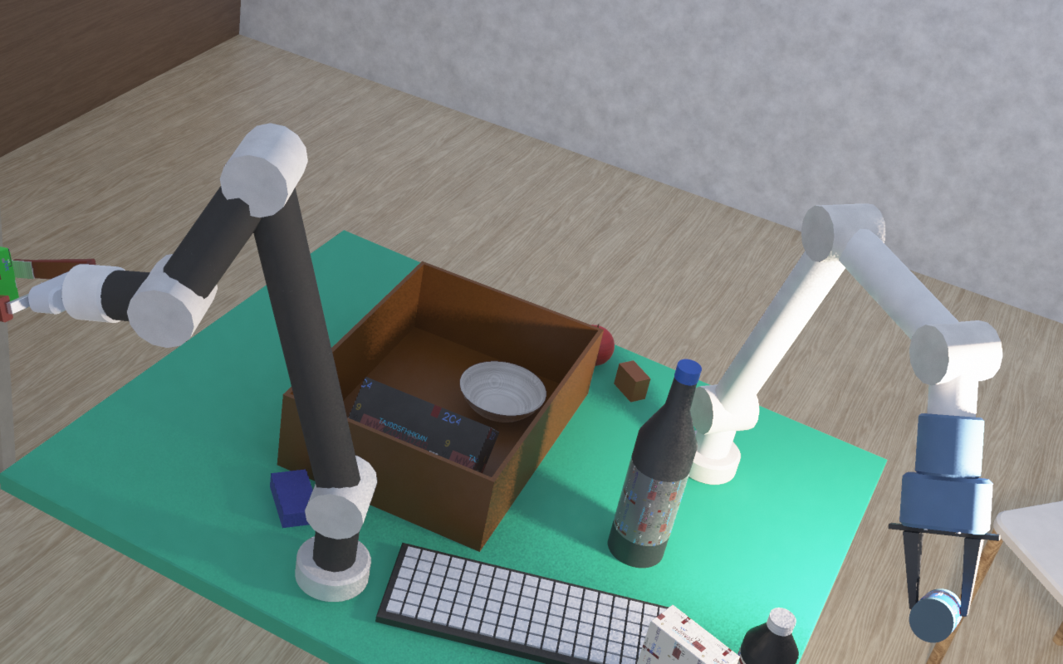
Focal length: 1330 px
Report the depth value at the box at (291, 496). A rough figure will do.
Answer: About 6 ft.
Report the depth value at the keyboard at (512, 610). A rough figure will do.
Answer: About 5 ft.
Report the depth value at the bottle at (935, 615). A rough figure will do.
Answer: About 5 ft.
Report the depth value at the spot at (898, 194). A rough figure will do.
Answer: About 14 ft.
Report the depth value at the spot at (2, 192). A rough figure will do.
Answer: About 13 ft.
